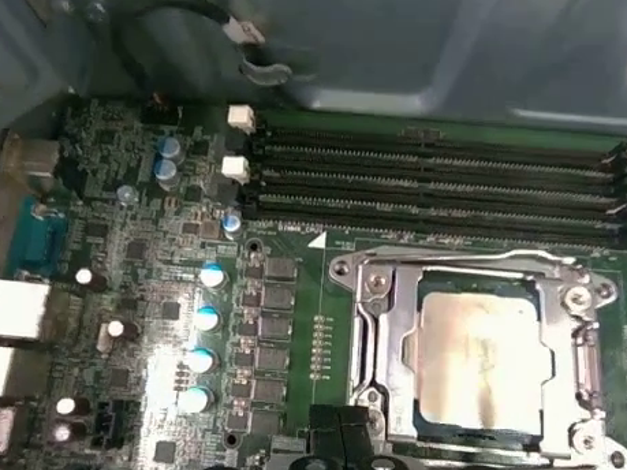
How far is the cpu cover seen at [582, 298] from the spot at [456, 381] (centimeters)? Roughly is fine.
5
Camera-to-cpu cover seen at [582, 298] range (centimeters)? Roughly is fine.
19
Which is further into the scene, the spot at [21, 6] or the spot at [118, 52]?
spot at [118, 52]
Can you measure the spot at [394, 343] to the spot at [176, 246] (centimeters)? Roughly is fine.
8
